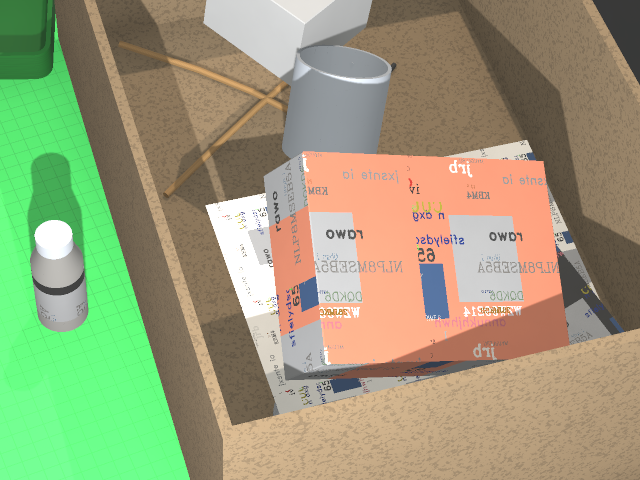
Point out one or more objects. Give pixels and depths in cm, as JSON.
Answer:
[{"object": "box", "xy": [411, 264], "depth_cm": 126.4}]

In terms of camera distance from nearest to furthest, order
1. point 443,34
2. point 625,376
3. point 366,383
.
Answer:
point 625,376
point 366,383
point 443,34

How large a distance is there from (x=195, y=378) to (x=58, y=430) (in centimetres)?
22.8

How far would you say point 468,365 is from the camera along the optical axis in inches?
50.88

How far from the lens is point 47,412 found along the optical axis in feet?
4.64

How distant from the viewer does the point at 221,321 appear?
1473 millimetres

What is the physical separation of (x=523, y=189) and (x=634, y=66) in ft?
3.06

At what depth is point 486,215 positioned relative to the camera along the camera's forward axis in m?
1.31

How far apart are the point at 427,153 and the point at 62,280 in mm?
380

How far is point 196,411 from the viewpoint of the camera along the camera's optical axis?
125.5 centimetres

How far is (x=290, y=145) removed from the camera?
4.732 ft

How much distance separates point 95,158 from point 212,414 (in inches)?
17.94

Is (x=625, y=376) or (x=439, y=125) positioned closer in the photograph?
(x=625, y=376)

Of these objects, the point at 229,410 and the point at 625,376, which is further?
the point at 229,410

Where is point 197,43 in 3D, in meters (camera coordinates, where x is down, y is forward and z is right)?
(-0.189, 1.669, -0.118)

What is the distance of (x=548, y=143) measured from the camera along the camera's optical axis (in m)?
1.56

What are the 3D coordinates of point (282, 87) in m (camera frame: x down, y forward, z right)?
(-0.143, 1.633, -0.035)

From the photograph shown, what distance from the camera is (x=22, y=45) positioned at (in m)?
1.66
